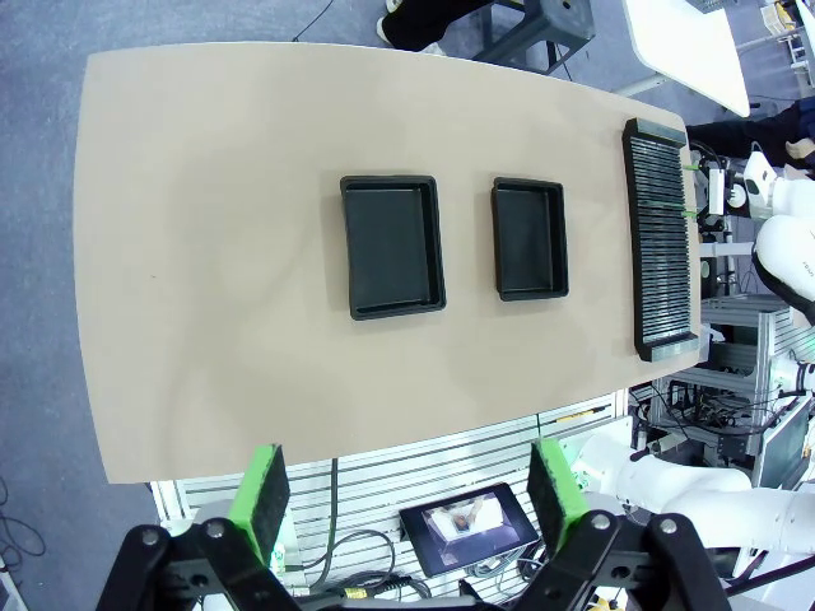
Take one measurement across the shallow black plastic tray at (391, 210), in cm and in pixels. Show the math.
True span ~ 18.9 cm
Edge pixels: (388, 176), (398, 314)
Apparent span = sqrt((398 - 388)**2 + (314 - 176)**2) = 138 px
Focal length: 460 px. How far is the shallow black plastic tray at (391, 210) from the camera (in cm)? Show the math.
Distance from the camera = focal length * true span / apparent span = 460 * 18.9 / 138 = 63.0 cm
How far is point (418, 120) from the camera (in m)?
0.64
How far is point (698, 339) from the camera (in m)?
0.86
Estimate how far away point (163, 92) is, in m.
0.50
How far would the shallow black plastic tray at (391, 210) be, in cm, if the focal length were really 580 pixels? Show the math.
Distance from the camera = focal length * true span / apparent span = 580 * 18.9 / 138 = 79.4 cm
